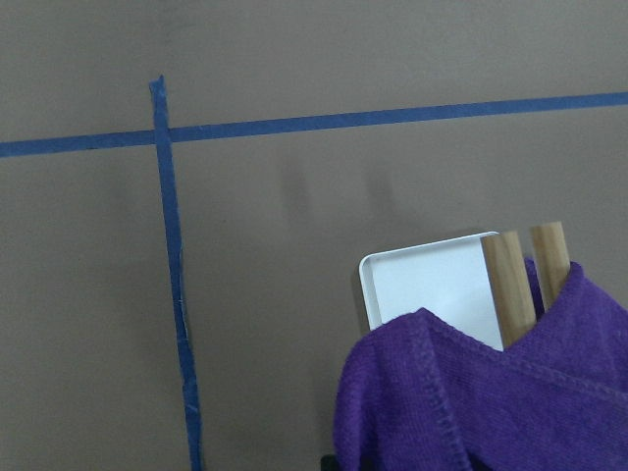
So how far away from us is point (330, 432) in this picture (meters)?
Roughly 0.31 m.
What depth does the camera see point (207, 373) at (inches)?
Looks like 12 in.
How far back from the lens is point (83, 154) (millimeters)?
Depth: 303 mm.
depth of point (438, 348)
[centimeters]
Its depth is about 17 cm.
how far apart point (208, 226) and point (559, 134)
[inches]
roughly 10 in
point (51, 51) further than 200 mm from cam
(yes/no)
Yes.
